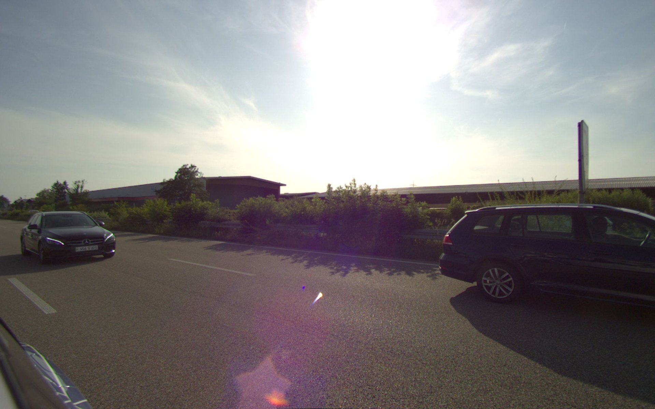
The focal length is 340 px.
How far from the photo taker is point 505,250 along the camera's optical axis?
501cm

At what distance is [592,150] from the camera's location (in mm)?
8219

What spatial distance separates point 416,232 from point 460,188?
69269 millimetres

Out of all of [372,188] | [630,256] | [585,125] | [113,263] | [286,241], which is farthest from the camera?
[286,241]

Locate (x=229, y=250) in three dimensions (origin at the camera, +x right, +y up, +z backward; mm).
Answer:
(-3317, -1638, -12156)

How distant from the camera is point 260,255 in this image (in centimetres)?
1073

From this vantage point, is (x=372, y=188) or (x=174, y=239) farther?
(x=174, y=239)

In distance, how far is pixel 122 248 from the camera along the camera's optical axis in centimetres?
1333

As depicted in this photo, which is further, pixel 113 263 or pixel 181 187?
pixel 181 187

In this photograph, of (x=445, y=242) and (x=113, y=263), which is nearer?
(x=445, y=242)

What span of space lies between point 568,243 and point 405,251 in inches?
95.0

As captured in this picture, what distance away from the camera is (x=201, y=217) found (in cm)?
1899

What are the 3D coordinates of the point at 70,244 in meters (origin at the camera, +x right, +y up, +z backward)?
(-8.17, -1.31, -11.04)

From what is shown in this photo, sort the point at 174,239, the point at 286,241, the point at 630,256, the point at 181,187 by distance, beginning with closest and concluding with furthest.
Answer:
the point at 630,256
the point at 286,241
the point at 174,239
the point at 181,187

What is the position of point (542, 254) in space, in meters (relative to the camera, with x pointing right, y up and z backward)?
(3.05, -0.68, -4.72)

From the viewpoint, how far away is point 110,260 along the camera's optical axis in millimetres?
10200

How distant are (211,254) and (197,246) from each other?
2954 mm

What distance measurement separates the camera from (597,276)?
4314 millimetres

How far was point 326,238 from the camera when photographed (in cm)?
1299

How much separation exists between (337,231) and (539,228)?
752cm

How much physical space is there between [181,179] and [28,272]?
5918 centimetres

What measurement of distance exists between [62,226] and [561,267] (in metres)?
13.9

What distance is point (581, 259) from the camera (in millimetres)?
4435
